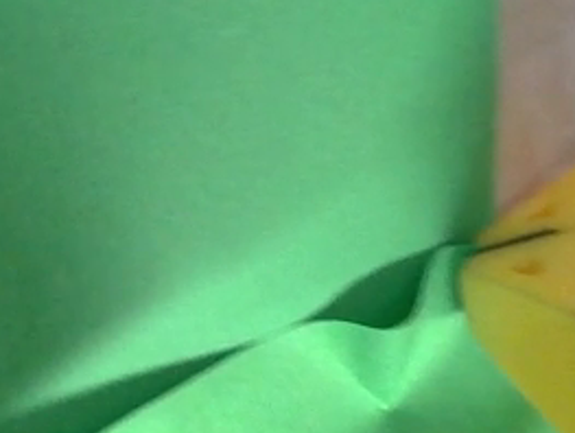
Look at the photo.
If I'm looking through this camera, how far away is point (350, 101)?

The z-distance from the camera to point (350, 101) is 12.0 centimeters.

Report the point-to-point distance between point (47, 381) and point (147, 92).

The distance separating point (47, 381) and point (147, 92) is roughly 3.8 centimeters.

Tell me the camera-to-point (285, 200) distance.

The camera sees point (285, 200) at a depth of 11.9 centimeters.

